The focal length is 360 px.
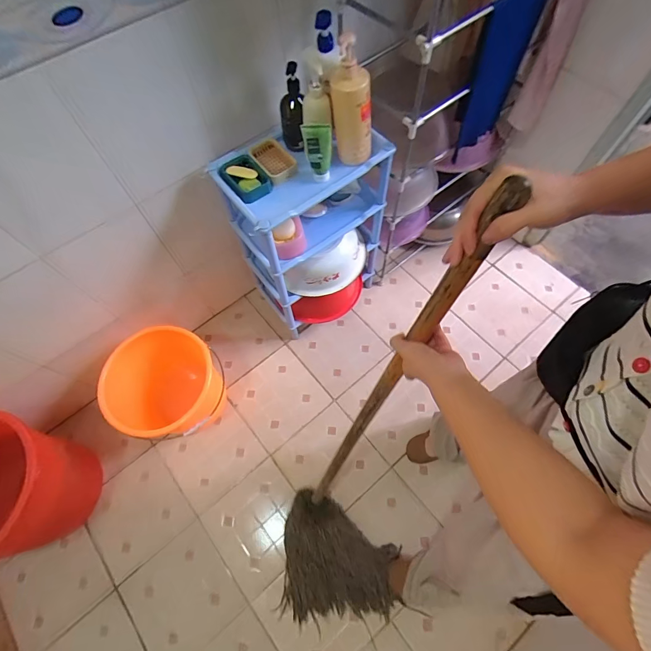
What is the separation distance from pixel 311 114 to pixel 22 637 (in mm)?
1628

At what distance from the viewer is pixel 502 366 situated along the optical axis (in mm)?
1326

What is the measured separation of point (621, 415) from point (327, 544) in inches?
38.66

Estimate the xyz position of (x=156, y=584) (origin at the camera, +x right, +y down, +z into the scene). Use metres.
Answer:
(-0.513, 0.785, 1.082)

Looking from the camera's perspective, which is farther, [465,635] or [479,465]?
[465,635]

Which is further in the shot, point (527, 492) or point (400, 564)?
point (400, 564)

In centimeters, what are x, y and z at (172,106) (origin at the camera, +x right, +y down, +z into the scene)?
(-38.8, -55.5, 90.5)

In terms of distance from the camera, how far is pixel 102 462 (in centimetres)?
120.2

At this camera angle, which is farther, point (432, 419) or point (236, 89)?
point (432, 419)

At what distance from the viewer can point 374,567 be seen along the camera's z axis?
1059 mm

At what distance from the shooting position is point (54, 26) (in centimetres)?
58.1

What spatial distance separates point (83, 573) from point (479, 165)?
1836mm

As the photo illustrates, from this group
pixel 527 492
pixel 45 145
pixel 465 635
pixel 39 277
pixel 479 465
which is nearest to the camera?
pixel 527 492

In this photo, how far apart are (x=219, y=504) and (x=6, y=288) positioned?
85.5cm

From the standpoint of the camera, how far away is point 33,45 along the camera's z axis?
1.878 feet

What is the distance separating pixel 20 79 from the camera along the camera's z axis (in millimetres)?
601

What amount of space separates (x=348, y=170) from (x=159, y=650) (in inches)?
56.02

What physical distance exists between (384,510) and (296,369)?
0.564 meters

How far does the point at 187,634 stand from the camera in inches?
40.53

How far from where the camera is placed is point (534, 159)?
1394 mm

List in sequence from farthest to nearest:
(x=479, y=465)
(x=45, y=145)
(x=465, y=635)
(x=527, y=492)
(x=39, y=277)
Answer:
(x=465, y=635) → (x=39, y=277) → (x=45, y=145) → (x=479, y=465) → (x=527, y=492)

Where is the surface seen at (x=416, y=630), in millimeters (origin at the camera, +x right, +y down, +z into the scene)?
(262, 882, 1033)

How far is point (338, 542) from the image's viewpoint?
41.75 inches
